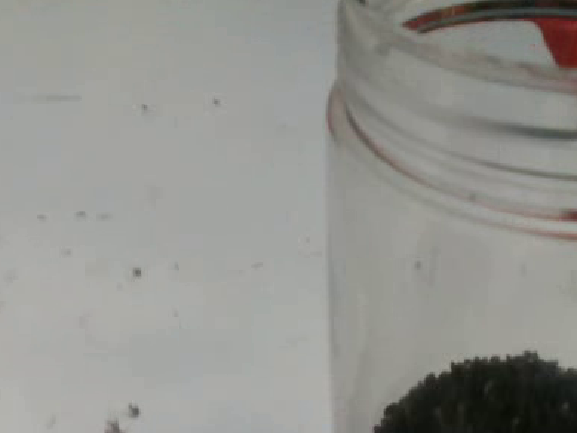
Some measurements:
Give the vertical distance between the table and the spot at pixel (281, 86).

About 0 millimetres

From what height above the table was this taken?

About 242 millimetres

